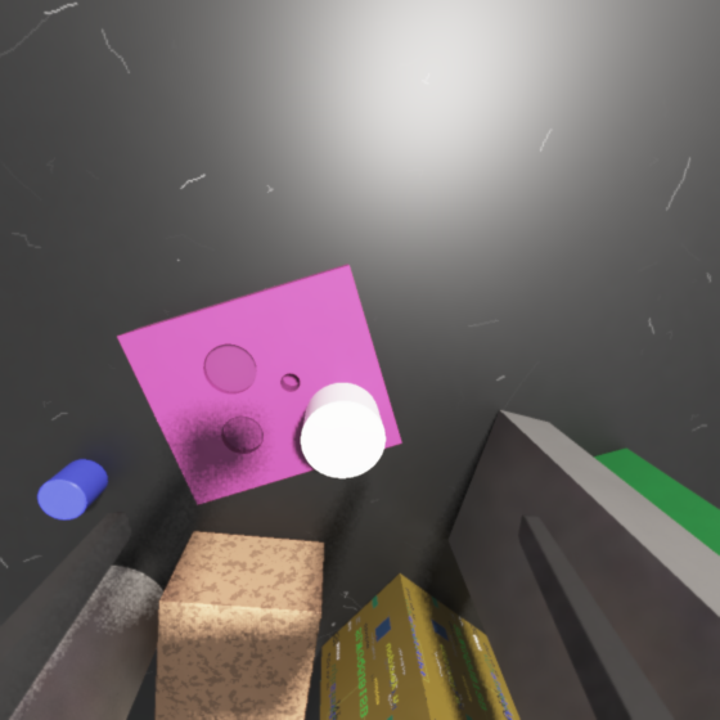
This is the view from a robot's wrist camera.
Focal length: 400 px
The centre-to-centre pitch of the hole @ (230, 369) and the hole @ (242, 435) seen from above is 4 cm.
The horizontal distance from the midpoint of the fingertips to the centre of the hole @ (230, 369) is 5 cm.
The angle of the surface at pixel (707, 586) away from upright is 0°.
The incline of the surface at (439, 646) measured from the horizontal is 90°.
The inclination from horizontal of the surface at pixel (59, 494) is 0°.
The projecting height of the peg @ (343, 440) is 3 cm.
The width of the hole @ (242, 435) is 2 cm.
